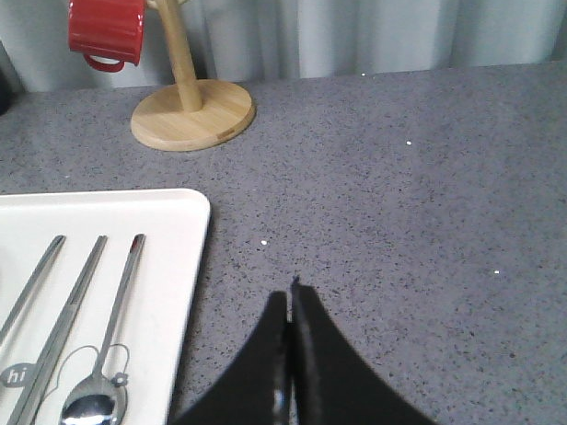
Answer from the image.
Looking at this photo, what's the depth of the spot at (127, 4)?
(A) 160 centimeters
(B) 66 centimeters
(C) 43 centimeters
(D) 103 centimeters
(C) 43 centimeters
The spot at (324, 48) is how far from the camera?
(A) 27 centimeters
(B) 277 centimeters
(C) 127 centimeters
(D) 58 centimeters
(D) 58 centimeters
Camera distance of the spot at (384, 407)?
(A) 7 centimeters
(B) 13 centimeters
(A) 7 centimeters
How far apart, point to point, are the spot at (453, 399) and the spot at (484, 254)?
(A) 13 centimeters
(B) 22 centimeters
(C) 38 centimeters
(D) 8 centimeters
(A) 13 centimeters
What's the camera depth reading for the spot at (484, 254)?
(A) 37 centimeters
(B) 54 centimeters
(A) 37 centimeters
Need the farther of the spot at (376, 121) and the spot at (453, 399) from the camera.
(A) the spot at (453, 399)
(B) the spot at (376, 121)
(B) the spot at (376, 121)
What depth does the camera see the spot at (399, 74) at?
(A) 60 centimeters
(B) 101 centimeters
(A) 60 centimeters
